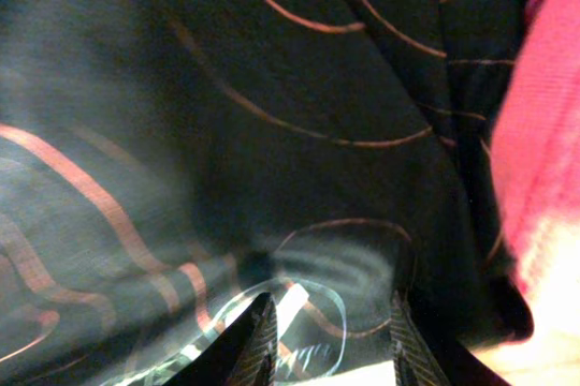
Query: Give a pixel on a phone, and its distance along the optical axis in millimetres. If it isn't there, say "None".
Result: None
